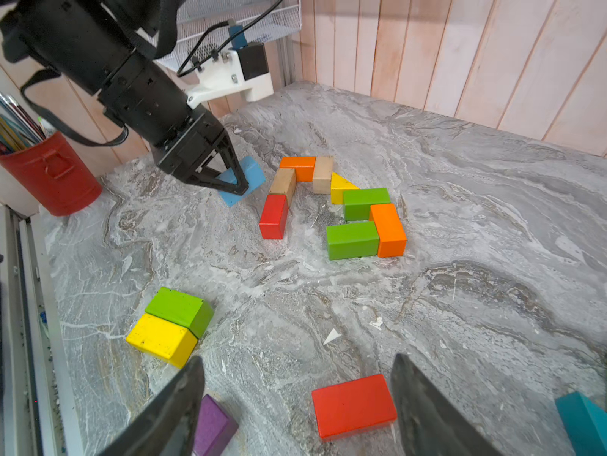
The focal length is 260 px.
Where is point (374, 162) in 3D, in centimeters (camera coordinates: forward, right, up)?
(45.0, 12.4, 10.8)

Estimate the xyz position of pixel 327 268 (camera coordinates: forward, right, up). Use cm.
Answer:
(31.5, 2.9, -4.7)

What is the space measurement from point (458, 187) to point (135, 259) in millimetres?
483

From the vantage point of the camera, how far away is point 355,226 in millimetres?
316

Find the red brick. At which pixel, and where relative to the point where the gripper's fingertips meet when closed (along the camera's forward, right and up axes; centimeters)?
(274,217), offset (24.7, -4.0, 6.3)

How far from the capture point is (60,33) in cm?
16.1

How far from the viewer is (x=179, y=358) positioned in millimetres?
248

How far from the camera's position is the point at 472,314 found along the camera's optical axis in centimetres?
26.0

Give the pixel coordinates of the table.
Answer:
[502, 236]

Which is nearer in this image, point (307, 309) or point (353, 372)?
point (353, 372)

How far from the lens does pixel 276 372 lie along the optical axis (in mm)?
244

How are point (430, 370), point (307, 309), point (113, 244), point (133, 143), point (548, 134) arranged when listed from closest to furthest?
point (430, 370), point (307, 309), point (113, 244), point (548, 134), point (133, 143)

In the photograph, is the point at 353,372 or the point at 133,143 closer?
the point at 353,372

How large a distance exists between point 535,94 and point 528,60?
53mm

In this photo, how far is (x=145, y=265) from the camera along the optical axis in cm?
34.7

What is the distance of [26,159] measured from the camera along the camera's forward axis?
37.3cm

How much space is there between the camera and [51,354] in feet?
0.946

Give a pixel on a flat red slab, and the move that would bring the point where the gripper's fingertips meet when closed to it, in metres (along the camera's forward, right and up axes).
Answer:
(353, 406), offset (0.100, 0.038, -0.077)

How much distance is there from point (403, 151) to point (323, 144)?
15.1 cm

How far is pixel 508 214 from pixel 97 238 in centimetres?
59.8
